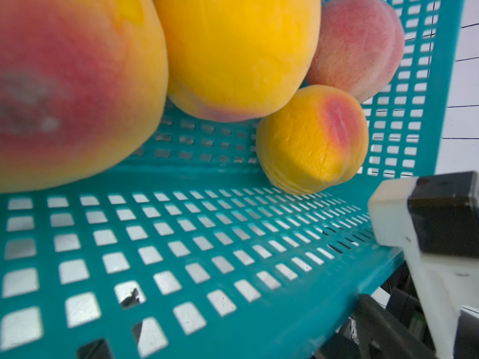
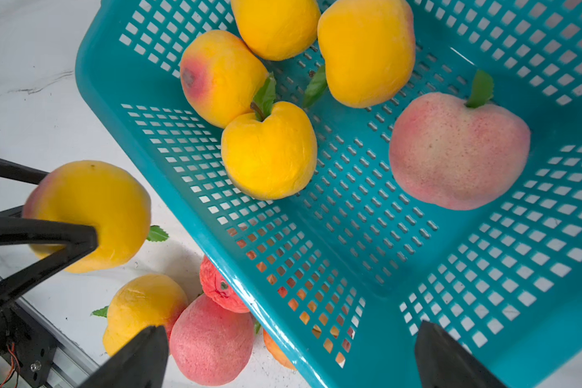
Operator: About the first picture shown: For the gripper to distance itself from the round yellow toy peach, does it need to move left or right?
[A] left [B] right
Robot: [A]
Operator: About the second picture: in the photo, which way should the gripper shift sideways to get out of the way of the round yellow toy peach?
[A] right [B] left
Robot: [A]
